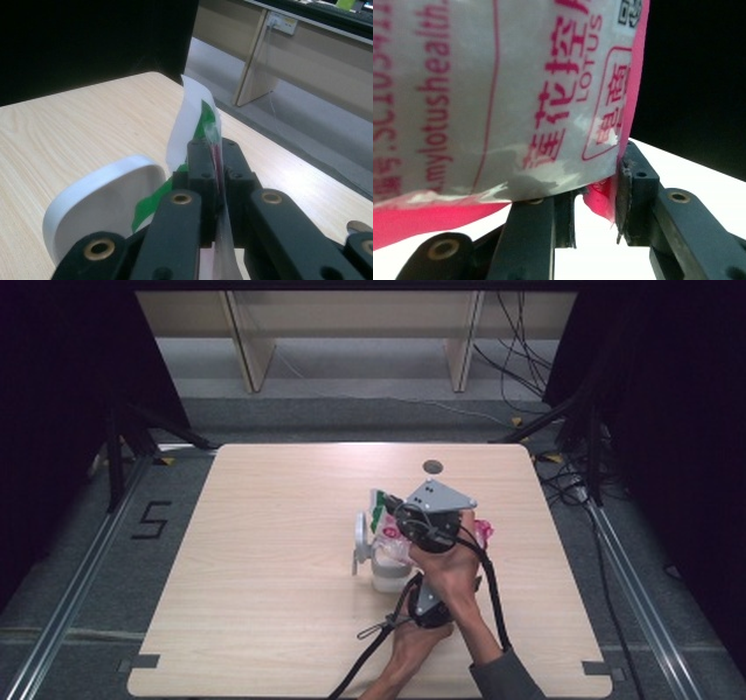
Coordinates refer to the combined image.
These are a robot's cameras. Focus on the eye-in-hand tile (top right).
lens-to-point at (616, 146) distance	80mm.
the point at (594, 156) camera range	77mm.
the point at (712, 256) distance from lens	50mm.
depth to the point at (583, 141)	71mm.
viewer distance to the point at (528, 221)	64mm.
camera-to-point at (493, 241) distance	67mm.
